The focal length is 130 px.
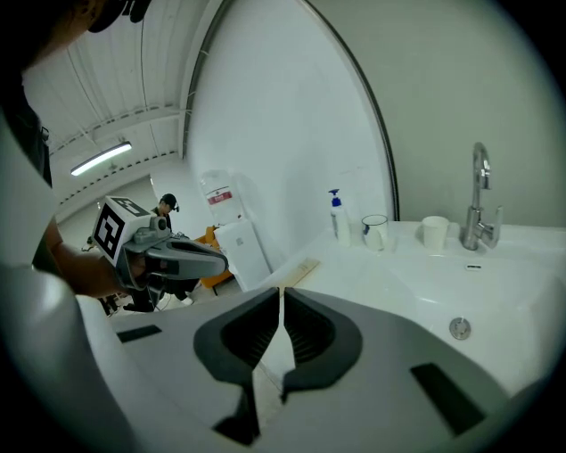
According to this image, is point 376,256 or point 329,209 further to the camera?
point 329,209

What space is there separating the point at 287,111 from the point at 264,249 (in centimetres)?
103.3

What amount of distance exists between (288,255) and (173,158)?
3821 millimetres

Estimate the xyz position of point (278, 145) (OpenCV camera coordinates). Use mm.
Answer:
(-23, -405, 614)

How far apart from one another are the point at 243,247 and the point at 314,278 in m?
0.865

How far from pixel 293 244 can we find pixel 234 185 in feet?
2.380

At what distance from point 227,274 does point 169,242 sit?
167.7 cm

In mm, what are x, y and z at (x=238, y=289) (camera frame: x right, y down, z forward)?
(-558, 791, 1567)

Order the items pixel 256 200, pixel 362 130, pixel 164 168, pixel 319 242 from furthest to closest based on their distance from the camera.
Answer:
1. pixel 164 168
2. pixel 256 200
3. pixel 319 242
4. pixel 362 130

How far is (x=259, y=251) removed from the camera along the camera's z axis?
1195mm

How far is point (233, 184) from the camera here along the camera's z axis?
3.629 feet

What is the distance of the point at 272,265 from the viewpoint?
123.0 centimetres

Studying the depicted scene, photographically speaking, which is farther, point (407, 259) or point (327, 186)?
point (327, 186)

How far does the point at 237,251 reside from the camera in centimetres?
107.7

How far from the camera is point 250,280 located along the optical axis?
3.778ft

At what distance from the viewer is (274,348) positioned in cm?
18.8

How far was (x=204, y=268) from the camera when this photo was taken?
154 millimetres

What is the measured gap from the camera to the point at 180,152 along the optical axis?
8.470 ft

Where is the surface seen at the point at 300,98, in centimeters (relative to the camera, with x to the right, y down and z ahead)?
(7.2, -51.6, 41.6)

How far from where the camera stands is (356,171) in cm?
40.9

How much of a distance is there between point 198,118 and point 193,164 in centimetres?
106.4

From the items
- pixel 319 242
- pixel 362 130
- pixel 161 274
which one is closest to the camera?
pixel 161 274

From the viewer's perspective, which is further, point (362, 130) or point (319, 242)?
point (319, 242)
